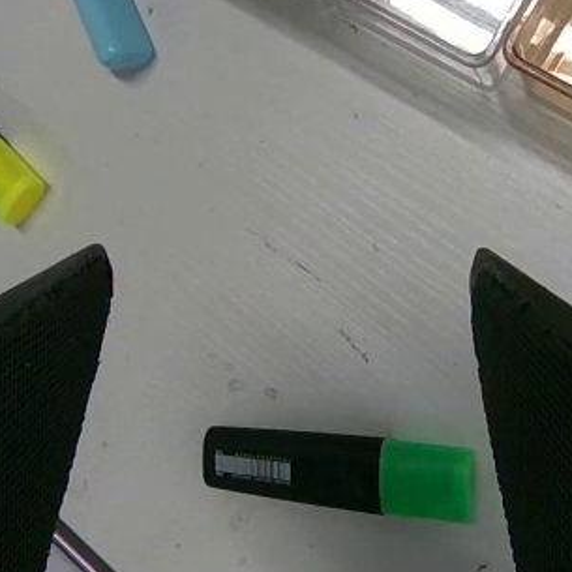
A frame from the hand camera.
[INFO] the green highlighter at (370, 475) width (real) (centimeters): 2.5
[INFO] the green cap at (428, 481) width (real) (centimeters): 3.3
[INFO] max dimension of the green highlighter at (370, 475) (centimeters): 10.4
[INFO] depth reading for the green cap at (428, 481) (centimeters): 25.9
